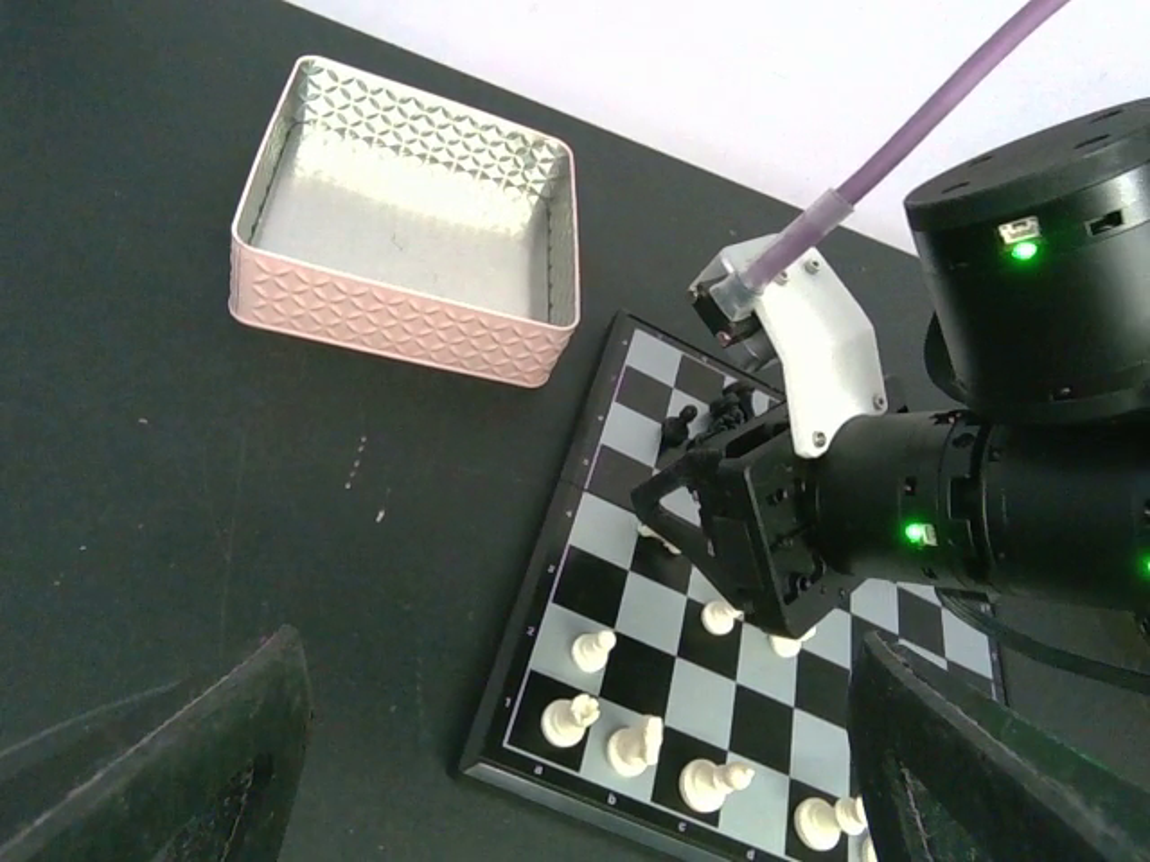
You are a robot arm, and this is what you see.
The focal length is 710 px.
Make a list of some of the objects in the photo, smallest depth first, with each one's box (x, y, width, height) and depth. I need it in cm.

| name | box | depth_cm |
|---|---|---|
| white chess piece | [607, 717, 56, 61] | 27.5 |
| white chess piece | [541, 693, 59, 56] | 27.6 |
| white chess piece | [679, 760, 76, 54] | 28.2 |
| white chess piece | [794, 797, 49, 54] | 29.2 |
| white chess piece | [571, 630, 45, 43] | 29.6 |
| chessboard | [462, 314, 541, 548] | 31.8 |
| pink basket | [230, 57, 349, 329] | 42.2 |

